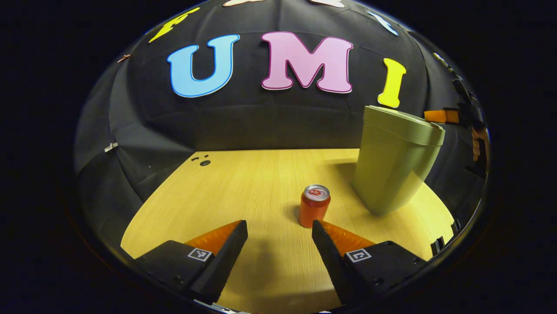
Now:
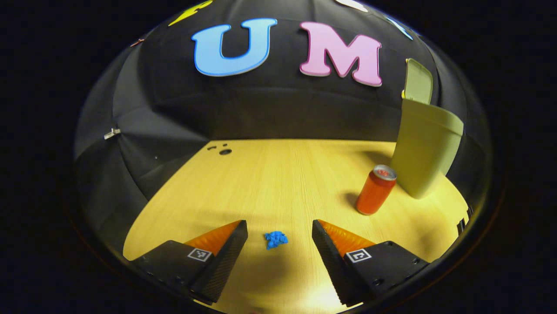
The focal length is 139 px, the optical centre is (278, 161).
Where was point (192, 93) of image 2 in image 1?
[174, 112]
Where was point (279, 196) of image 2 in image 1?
[233, 205]
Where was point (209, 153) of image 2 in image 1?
[192, 164]
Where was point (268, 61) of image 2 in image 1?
[233, 80]
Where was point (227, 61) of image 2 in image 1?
[197, 82]
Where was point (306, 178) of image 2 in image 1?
[260, 189]
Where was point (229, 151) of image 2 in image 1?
[209, 162]
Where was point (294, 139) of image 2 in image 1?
[265, 150]
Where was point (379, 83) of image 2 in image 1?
[349, 90]
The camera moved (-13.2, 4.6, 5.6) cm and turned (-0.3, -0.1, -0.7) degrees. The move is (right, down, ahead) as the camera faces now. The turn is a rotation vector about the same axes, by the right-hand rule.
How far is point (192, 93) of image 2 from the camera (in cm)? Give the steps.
Same point in image 1: (174, 112)
Lens distortion: too large to triangulate
Estimated depth ≈ 42.9 cm
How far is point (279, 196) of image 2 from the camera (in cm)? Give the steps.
Same point in image 1: (233, 205)
Lens distortion: too large to triangulate
Estimated depth ≈ 31.1 cm
